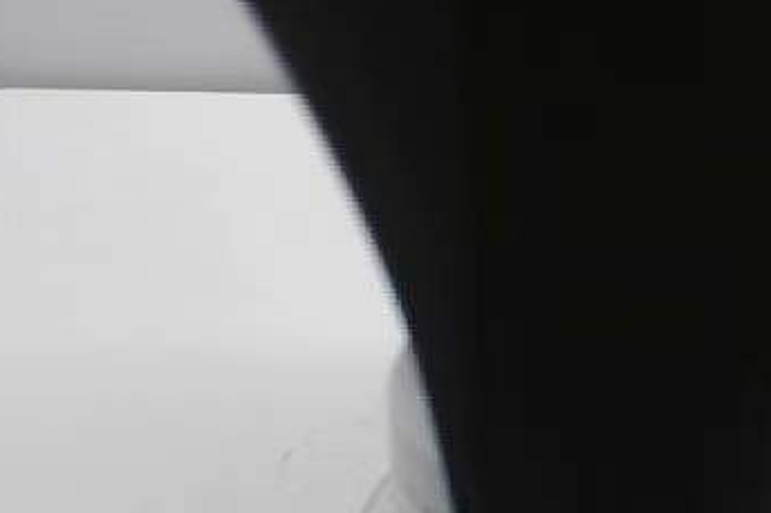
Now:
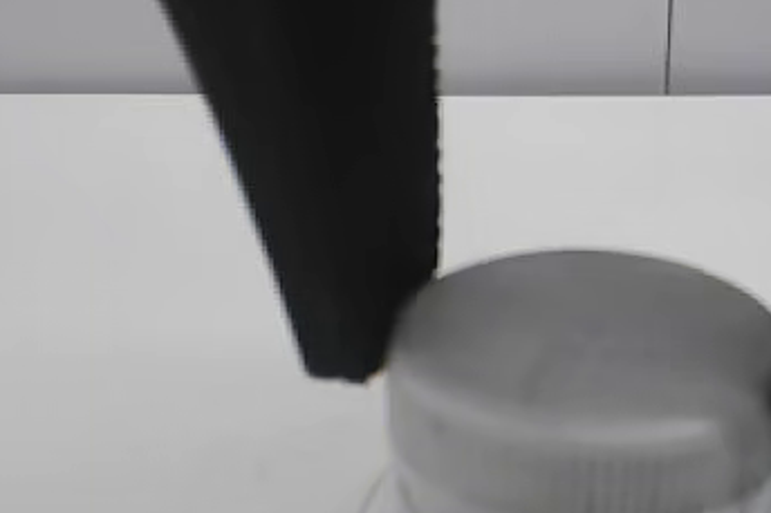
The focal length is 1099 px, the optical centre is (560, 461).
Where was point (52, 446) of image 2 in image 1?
[75, 440]
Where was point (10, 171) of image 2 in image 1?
[37, 166]
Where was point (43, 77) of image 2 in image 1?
[72, 74]
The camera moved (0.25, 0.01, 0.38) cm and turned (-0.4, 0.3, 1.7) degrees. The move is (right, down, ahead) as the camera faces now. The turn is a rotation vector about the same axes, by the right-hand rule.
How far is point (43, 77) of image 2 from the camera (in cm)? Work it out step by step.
Match in image 1: (72, 74)
Lens distortion: small
With the camera's turn undone = (72, 74) rotated by (0.4, -0.3, -1.7) degrees = (52, 79)
Parallax in x = 52 - 43 = 9 px, too small to triangulate
Depth ≈ 60.5 cm
